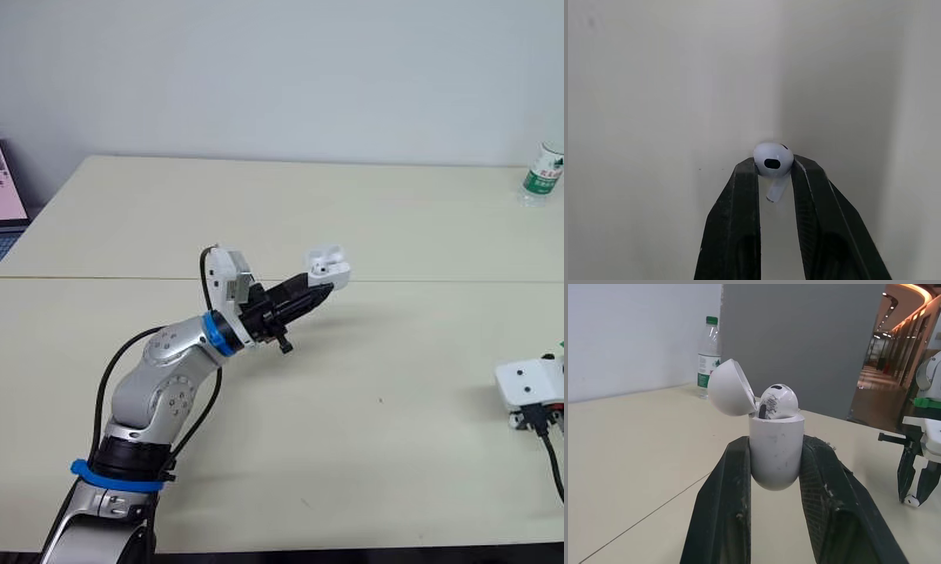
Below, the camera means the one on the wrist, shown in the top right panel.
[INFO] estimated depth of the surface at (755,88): 9.2 centimetres
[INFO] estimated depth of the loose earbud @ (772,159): 8.9 centimetres
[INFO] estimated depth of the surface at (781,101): 9.3 centimetres
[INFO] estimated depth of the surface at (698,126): 9.9 centimetres
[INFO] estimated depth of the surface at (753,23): 8.4 centimetres
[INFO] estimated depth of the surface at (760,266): 6.3 centimetres
